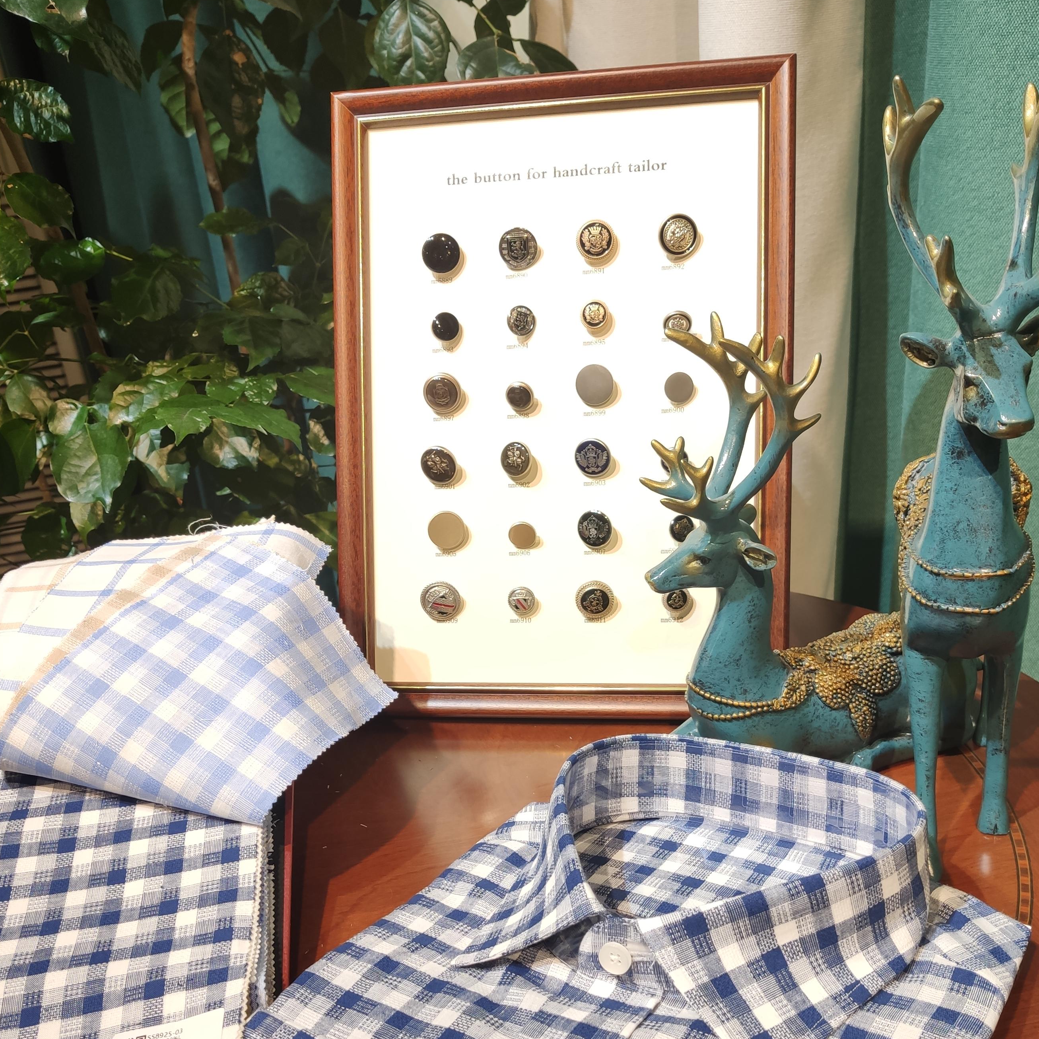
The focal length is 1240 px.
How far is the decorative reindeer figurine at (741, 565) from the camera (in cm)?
56.9
